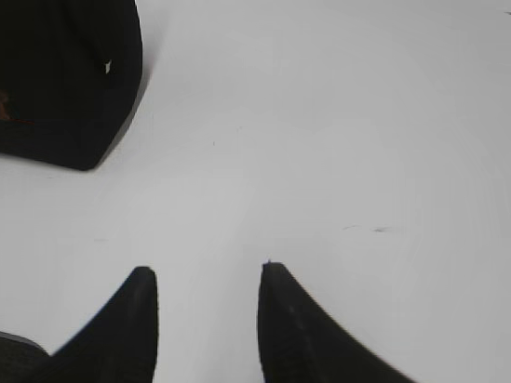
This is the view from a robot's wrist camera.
Whether the bag at (33, 79) is to the gripper's right.
No
In the direction the gripper is pointing, how far off is the bag at (33, 79)? Tell me briefly.
26.7 cm or so.
